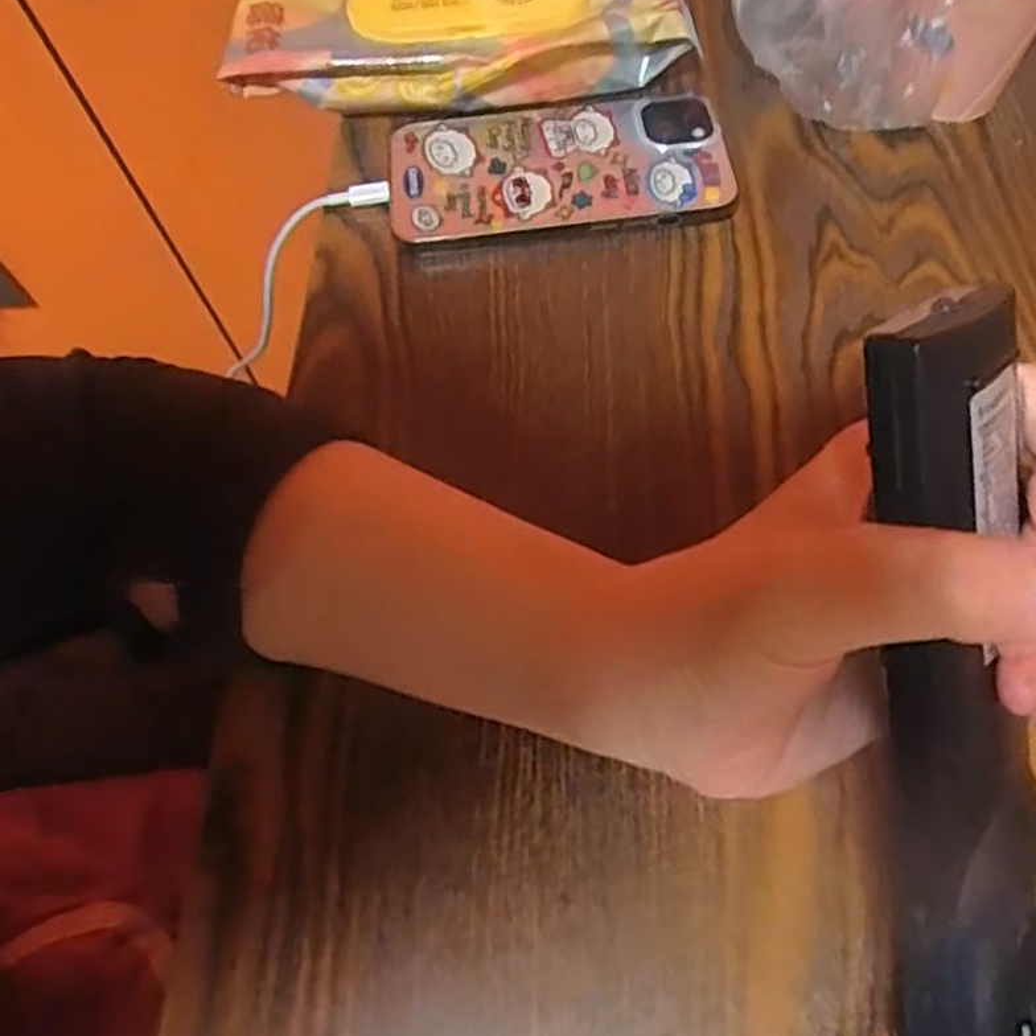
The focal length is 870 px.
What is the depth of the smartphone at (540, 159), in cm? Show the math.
Edge pixels: (389, 186), (727, 150)
True span across the line of sight ≈ 15.3 cm
Apparent span = sqrt((727 - 389)^2 + (186 - 150)^2) = 340 px
Distance from the camera = focal length * true span / apparent span = 870 * 15.3 / 340 = 39.1 cm
